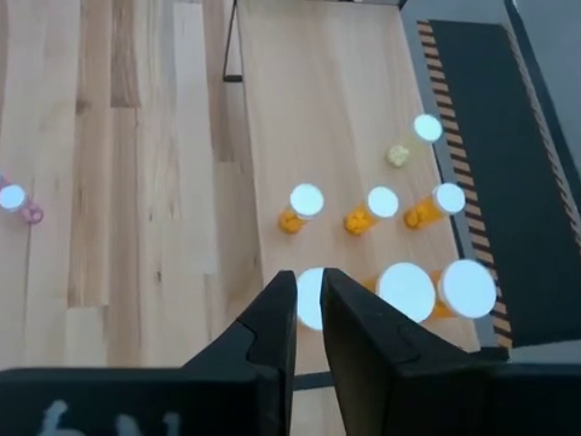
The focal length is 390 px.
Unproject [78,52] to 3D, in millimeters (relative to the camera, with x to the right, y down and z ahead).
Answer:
(-296, -230, 527)

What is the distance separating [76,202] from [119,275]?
0.348ft

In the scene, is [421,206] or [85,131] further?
[85,131]

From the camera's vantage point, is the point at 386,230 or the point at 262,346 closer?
the point at 262,346

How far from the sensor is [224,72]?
0.57 m

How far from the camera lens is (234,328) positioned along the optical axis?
7.1 centimetres

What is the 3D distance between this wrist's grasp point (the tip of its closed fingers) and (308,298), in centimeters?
17.4

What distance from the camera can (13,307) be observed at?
16.41 inches

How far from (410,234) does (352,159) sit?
0.09 meters

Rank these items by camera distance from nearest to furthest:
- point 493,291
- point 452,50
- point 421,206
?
1. point 493,291
2. point 421,206
3. point 452,50

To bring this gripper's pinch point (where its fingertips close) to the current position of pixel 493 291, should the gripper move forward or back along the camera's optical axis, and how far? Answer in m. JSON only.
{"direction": "forward", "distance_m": 0.206}

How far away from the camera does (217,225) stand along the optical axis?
499mm

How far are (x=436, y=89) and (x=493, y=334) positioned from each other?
1.05 m

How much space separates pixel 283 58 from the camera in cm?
42.0

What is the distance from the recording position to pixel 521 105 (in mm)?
1865

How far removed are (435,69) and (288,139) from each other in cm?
166.9

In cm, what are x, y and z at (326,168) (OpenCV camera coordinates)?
(3.5, -4.8, 39.1)

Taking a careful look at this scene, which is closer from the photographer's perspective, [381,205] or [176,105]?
[381,205]

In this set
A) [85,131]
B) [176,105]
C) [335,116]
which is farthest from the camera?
[176,105]

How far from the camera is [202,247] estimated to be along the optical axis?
487 mm

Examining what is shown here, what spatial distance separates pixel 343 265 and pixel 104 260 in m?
0.28

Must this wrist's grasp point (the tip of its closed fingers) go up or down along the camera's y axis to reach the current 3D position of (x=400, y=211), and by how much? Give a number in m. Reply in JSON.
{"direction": "up", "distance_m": 0.025}

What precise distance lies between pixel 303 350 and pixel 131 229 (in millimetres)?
269

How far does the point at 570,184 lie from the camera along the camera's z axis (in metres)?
1.78

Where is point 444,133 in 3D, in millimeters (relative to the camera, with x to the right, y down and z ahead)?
(650, -356, 1696)

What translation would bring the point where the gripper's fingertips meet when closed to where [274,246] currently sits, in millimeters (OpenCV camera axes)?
(-20, 7, 245)

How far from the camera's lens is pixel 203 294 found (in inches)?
18.48
